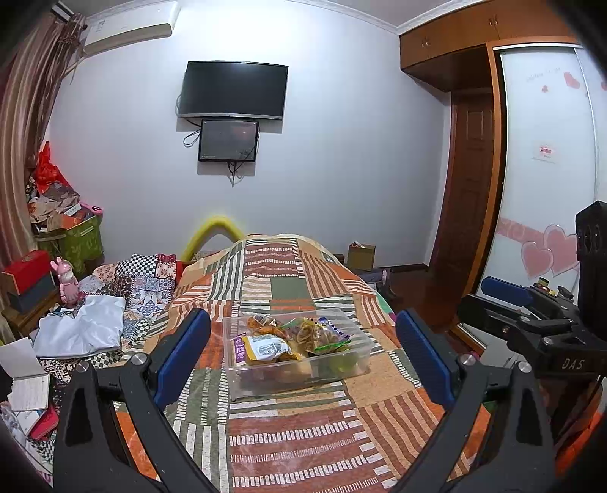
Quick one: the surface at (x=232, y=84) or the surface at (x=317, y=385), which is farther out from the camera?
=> Farther: the surface at (x=232, y=84)
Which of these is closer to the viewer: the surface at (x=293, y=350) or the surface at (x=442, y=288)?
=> Closer: the surface at (x=293, y=350)
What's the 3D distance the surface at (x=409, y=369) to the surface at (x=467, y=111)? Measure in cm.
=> approx 244.5 cm
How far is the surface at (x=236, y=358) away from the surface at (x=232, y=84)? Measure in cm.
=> Just about 161.4 cm.
